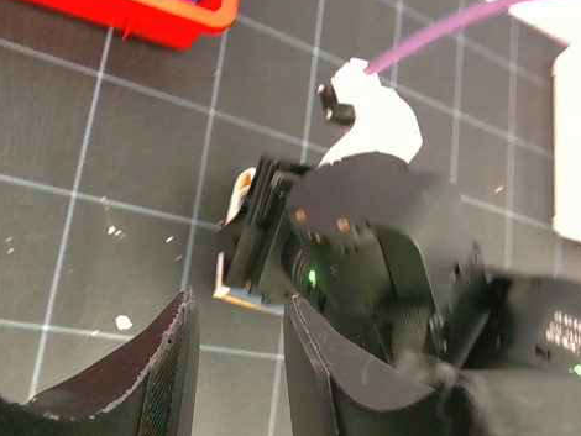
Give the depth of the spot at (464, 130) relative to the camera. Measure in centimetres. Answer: Around 64.2 cm.
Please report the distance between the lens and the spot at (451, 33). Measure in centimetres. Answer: Around 66.1 cm.
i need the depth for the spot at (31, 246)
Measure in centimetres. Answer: Around 36.0 cm.
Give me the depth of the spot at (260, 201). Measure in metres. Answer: Around 0.311 m.
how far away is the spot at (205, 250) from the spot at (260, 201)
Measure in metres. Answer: Around 0.141 m.
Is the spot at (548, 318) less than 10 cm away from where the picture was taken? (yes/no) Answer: No.
